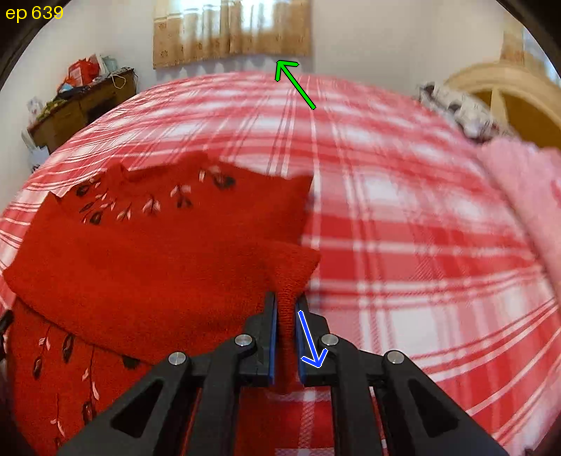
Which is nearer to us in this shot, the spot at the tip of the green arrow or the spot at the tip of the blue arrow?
The spot at the tip of the blue arrow.
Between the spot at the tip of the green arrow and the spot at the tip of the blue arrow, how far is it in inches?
Straight line: 81.2in.
